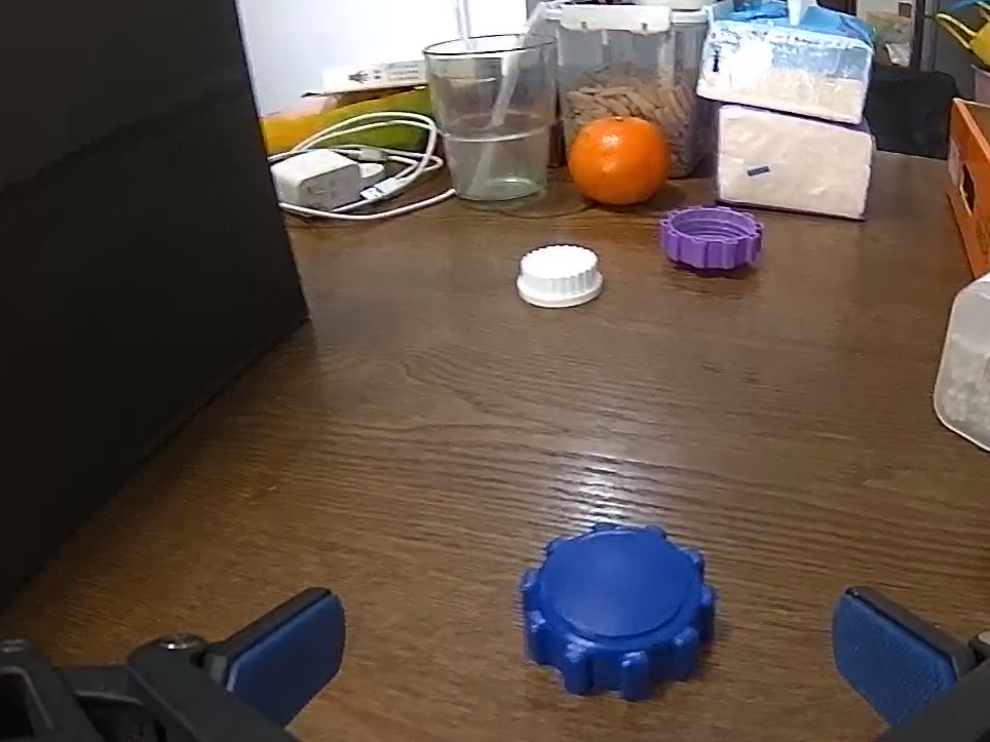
Someone ordered these by distance from the lens, farthest first: the blue cap at x=614, y=608, then the orange at x=620, y=158. Is that correct or wrong?
Answer: wrong
Moving at the same steady speed straight from the camera, which could the gripper reach last, the blue cap at x=614, y=608 or the orange at x=620, y=158?
Answer: the orange
Sorting the blue cap at x=614, y=608 and the orange at x=620, y=158 by pixel row counted from the top, smallest first, which ends up first in the list: the blue cap at x=614, y=608 or the orange at x=620, y=158?
Answer: the orange
